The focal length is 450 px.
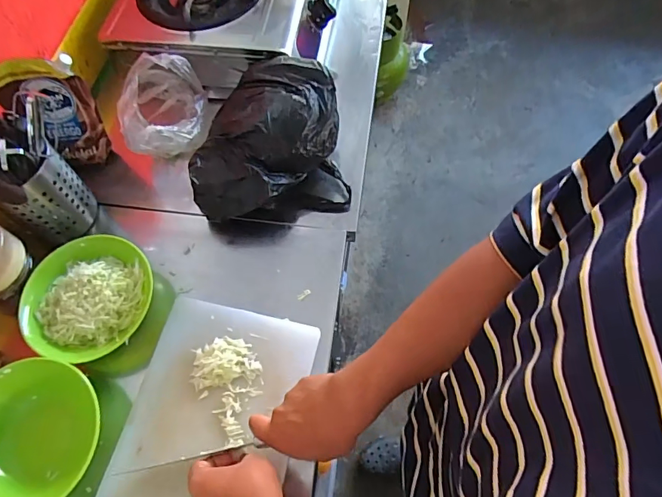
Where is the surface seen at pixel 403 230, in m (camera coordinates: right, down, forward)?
(0.244, -0.061, 1.530)

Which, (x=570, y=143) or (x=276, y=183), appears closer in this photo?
(x=276, y=183)

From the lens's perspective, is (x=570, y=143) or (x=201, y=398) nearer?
(x=201, y=398)

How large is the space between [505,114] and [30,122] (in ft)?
5.380

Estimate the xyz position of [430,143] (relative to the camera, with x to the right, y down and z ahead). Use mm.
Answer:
(367, -390, 1682)

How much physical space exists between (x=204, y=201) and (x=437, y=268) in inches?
39.88

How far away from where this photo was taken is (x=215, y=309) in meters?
0.609

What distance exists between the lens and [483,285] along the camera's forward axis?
0.396 metres

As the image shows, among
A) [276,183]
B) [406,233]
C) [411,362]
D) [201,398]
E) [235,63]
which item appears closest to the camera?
[411,362]

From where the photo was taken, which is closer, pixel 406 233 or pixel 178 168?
pixel 178 168

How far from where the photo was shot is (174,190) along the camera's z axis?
75.1 cm

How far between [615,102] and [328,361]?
1763 mm

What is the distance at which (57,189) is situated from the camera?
59.3 cm

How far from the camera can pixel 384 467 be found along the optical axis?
119.7cm

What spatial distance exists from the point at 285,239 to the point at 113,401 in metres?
0.329

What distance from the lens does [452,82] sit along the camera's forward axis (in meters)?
1.810

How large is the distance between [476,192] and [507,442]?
1.358 meters

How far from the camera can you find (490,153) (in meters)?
1.670

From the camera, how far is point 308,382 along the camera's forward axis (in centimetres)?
48.1

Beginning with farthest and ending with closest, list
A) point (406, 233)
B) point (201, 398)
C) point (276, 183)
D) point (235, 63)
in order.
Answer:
point (406, 233) > point (235, 63) > point (276, 183) > point (201, 398)

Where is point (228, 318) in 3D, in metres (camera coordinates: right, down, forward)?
(-0.139, 0.094, 0.603)

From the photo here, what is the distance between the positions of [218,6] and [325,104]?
306mm

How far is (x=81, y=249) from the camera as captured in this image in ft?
1.946
